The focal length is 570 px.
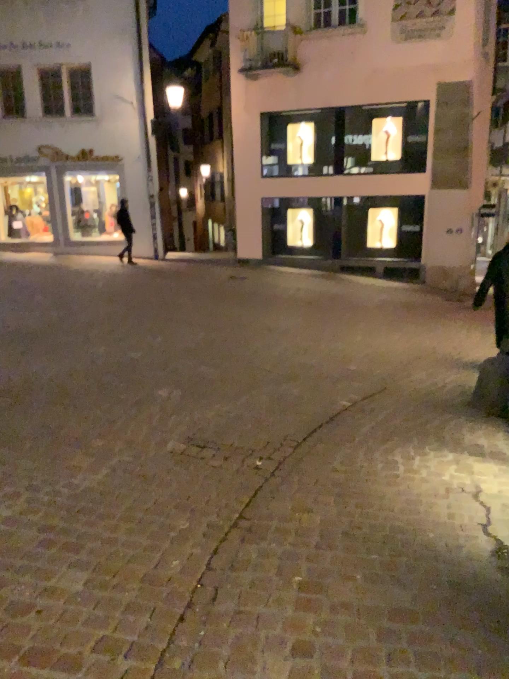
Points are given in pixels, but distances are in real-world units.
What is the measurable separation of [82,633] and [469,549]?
5.06 ft

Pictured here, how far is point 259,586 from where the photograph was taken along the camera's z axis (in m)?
2.12

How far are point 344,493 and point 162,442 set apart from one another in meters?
1.20

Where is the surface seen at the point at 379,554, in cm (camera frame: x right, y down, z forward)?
(51, 91, 232)

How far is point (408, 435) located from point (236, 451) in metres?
1.20

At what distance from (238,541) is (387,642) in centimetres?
80

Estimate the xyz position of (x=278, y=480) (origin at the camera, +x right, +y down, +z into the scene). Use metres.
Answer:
(0.14, 0.80, 3.09)

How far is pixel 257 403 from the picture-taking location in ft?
14.5

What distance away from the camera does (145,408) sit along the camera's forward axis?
4117 mm

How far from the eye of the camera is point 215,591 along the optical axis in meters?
2.09

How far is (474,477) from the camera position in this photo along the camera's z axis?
3104 mm

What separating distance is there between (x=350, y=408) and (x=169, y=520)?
2177 millimetres

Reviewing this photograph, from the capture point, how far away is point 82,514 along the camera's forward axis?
102 inches

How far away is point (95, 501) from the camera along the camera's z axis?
271 centimetres

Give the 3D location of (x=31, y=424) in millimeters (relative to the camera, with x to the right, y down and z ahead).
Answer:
(-1437, 599, 3689)

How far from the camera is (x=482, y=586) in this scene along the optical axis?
210 centimetres

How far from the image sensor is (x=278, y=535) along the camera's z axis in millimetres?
2480
